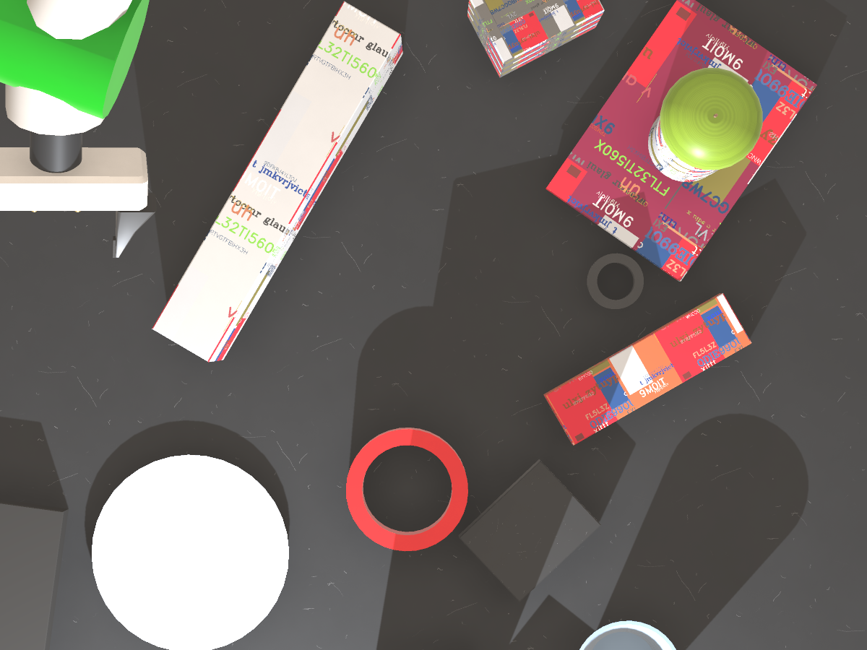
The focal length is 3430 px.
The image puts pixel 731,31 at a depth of 2.92 meters.
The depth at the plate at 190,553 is 2.93 meters.
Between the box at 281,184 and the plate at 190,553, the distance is 0.37 meters.
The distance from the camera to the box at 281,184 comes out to 2.75 meters.
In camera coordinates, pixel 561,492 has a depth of 2.90 meters.
